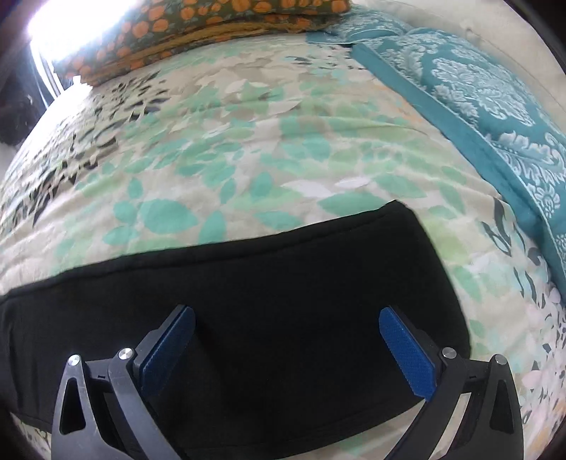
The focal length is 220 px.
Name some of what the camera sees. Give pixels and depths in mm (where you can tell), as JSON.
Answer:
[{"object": "pants", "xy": [268, 304], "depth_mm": 124}, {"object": "teal patterned pillow", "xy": [487, 92]}]

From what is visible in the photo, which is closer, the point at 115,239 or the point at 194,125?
the point at 115,239

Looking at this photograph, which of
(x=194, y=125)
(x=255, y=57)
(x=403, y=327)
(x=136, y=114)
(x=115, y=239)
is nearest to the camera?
(x=403, y=327)

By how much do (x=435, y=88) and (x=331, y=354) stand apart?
40.2 centimetres

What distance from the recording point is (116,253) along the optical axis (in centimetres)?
14.2

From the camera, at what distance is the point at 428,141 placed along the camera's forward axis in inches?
8.10

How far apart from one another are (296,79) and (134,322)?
356 millimetres

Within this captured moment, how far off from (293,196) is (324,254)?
5.2cm

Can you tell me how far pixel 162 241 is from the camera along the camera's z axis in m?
0.146

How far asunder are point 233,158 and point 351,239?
4.88 inches

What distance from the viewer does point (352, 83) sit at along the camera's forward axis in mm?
264

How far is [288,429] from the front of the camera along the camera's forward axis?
0.296 feet

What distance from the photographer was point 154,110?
9.76 inches

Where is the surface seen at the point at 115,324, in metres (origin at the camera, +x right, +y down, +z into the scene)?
(-0.122, 0.058, 0.112)

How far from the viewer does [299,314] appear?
0.121m

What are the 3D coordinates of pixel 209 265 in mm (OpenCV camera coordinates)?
(-49, 15, 134)

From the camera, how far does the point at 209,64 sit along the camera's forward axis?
0.316 m

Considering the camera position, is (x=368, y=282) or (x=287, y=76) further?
(x=287, y=76)
